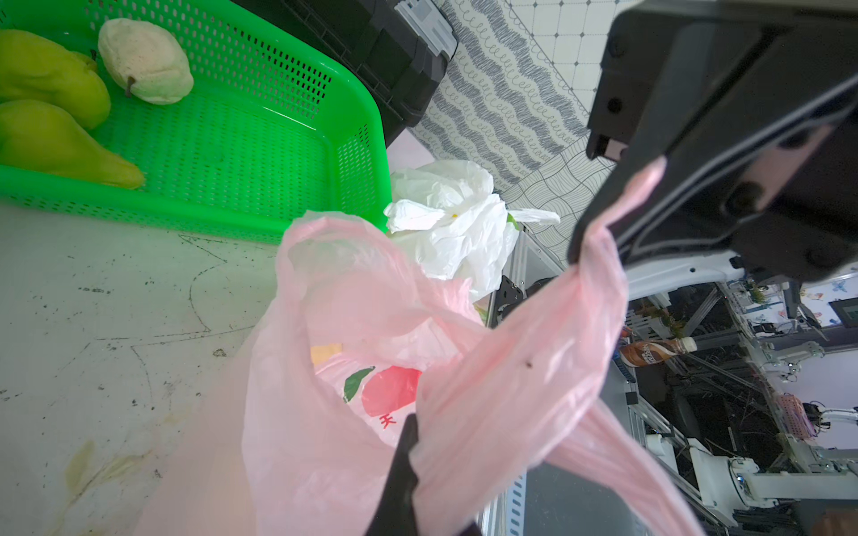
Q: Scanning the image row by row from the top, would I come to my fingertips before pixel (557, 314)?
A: No.
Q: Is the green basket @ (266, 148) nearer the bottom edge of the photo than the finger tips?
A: No.
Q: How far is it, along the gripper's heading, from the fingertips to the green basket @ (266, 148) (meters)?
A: 0.372 meters ahead.
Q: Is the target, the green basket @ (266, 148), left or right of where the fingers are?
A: Hmm, left.
